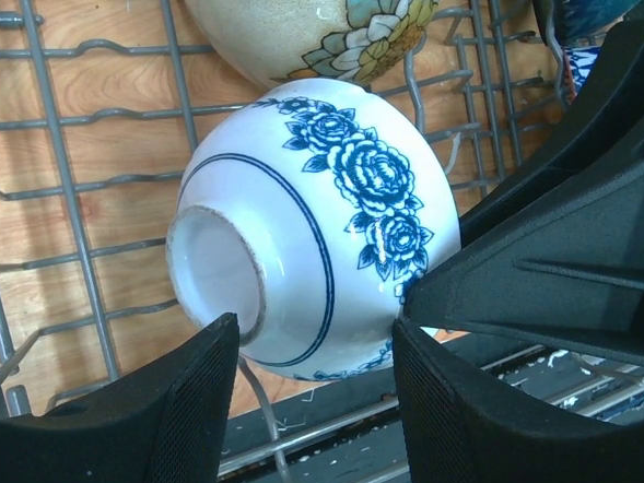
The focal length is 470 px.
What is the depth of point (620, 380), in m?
0.349
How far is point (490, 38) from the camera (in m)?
0.296
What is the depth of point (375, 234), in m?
0.135
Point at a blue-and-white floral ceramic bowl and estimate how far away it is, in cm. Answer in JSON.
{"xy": [315, 223], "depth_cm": 13.1}
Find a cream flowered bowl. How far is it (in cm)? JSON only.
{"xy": [285, 40], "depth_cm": 16.7}
